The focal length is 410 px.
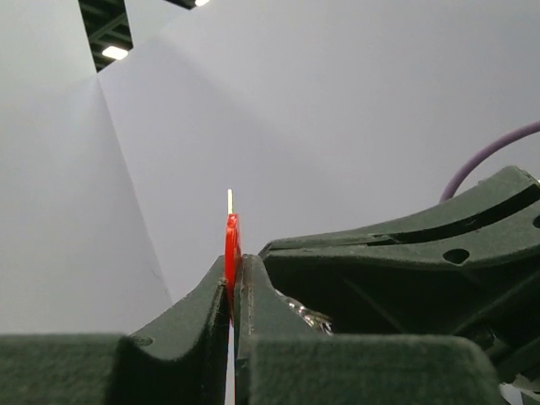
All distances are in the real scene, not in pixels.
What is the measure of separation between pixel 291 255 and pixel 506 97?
2.253ft

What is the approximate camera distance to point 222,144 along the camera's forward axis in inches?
36.32

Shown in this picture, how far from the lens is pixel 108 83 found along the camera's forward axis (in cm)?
103.6

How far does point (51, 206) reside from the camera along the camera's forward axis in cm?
79.2

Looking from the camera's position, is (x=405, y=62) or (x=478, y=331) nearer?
(x=478, y=331)

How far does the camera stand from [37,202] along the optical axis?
76.7cm

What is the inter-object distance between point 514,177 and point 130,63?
996 millimetres

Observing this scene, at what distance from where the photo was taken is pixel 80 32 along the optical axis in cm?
102.7

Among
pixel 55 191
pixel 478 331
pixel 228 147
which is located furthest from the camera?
pixel 228 147

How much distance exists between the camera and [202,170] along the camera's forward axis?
951mm

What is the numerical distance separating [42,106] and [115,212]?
27.8cm

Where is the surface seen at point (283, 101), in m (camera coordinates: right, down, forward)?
(0.026, -0.211, 0.855)

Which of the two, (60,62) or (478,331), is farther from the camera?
(60,62)

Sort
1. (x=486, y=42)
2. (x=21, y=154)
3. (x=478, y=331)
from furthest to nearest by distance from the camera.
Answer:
(x=21, y=154)
(x=486, y=42)
(x=478, y=331)

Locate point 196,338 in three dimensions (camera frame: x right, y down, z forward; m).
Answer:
(-0.013, 0.025, 0.072)

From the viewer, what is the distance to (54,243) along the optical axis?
0.777 metres

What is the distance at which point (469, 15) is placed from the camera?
707 millimetres

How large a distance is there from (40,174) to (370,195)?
0.655m

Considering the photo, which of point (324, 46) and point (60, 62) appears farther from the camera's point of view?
point (60, 62)

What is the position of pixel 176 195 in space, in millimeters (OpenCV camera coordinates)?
(-231, -16, 989)

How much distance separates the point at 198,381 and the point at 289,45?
0.852m

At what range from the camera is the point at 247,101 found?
0.886 m

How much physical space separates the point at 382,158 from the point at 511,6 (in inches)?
12.43
